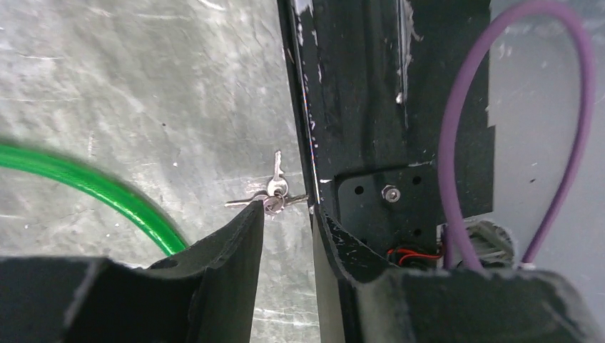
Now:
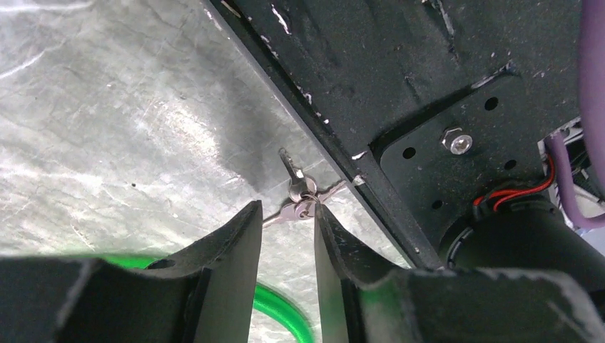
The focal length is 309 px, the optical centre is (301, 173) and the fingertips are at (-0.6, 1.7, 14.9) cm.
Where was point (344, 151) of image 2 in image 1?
[318, 173]
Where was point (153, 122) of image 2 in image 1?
[209, 89]
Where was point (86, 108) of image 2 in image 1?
[174, 59]
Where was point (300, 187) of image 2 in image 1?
[276, 186]
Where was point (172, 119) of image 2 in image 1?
[222, 94]
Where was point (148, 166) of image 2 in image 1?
[184, 116]
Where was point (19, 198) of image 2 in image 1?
[73, 91]
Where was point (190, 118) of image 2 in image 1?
[233, 99]
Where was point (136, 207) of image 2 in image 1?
[152, 142]
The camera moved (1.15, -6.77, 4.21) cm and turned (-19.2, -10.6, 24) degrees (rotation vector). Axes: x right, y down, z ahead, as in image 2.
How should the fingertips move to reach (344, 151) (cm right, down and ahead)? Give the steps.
In image 1: (318, 173)
Lens distortion: small
Corrected for the turn = (318, 173) rotated by (19.2, 10.6, -24) degrees = (354, 46)
Parallax in y = 46 − 151 = -105 px
Pixels from centre = 46 − 173 = -127 px
Depth = (focal length × move down − pixels from centre × move ahead) / parallax = (309 × (-6.77) − (-127) × 4.21) / (-105) = (-2091.93 − (-534.67)) / (-105) = -1557.26 / (-105) = 14.8 cm
Right of the camera = (x − centre x) × depth / focal length = (344 − 301) × 14.8 / 309 = 2.1 cm
Down from the camera = (y − centre y) × depth / focal length = (151 − 173) × 14.8 / 309 = -1.1 cm
From the fingertips = (right, down, depth) − fingertips = (2.1, -1.1, 14.8) − (-0.6, 1.7, 14.9) = (2.7, -2.8, -0.1) cm
Would closing now pinch that exact spot? no
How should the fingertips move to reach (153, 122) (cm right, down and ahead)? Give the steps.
In image 1: (209, 89)
Lens distortion: small
Corrected for the turn = (209, 89) rotated by (19.2, 10.6, -24) degrees = (209, 13)
Parallax in y = 13 − 122 = -109 px
Pixels from centre = 13 − 173 = -160 px
Depth = (focal length × move down − pixels from centre × move ahead) / parallax = (309 × (-6.77) − (-160) × 4.21) / (-109) = (-2091.93 − (-673.6)) / (-109) = -1418.33 / (-109) = 13.0 cm
Right of the camera = (x − centre x) × depth / focal length = (153 − 301) × 13.0 / 309 = -6.2 cm
Down from the camera = (y − centre y) × depth / focal length = (122 − 173) × 13.0 / 309 = -2.1 cm
From the fingertips = (right, down, depth) − fingertips = (-6.2, -2.1, 13.0) − (-0.6, 1.7, 14.9) = (-5.6, -3.8, -1.9) cm
Would closing now pinch that exact spot? no
